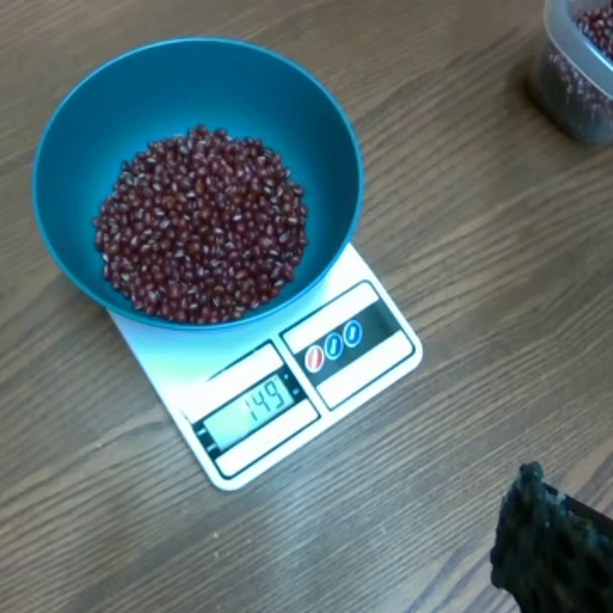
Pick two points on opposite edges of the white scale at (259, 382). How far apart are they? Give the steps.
Actual size ≈ 15.1 cm
Opposite edges: (166, 408), (373, 275)
Apparent size = √((373 - 166)² + (408 - 275)²) = 246 px
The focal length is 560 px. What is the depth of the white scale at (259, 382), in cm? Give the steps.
Depth = focal length × actual size / apparent size = 560 × 15.1 / 246 = 34.4 cm
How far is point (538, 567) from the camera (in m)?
0.084
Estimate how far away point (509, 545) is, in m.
0.093
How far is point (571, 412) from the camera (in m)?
0.346
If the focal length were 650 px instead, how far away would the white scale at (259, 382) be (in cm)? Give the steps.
Depth = focal length × actual size / apparent size = 650 × 15.1 / 246 = 39.9 cm
